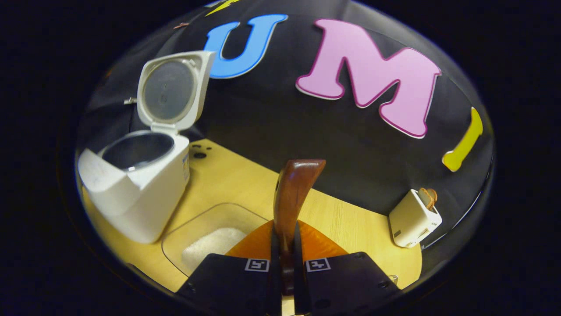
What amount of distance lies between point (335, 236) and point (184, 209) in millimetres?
391

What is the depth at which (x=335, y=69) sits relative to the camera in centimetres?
23.2

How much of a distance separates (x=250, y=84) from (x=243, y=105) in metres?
0.084

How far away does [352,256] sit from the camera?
6.1 centimetres

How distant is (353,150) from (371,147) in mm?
55

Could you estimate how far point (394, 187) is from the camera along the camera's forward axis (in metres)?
0.352

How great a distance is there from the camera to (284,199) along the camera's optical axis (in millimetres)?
92

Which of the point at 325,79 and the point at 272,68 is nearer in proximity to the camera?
the point at 325,79

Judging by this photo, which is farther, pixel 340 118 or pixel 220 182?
pixel 220 182

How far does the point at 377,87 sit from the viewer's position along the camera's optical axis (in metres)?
0.218

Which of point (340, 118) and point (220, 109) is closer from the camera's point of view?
point (340, 118)

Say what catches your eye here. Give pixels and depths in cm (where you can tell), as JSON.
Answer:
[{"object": "spoon", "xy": [292, 193], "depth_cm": 9.0}, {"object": "rice tub", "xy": [210, 237], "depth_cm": 22.7}, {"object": "cooker", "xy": [144, 184]}]

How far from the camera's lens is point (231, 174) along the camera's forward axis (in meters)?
0.456

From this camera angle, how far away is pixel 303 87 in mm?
290

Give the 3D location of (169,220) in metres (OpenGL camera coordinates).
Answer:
(-0.256, -0.151, -0.216)

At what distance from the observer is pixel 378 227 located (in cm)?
34.8

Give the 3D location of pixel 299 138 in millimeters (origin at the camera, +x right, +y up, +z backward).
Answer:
(51, 77, -400)

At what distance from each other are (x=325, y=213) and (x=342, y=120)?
30.2 cm
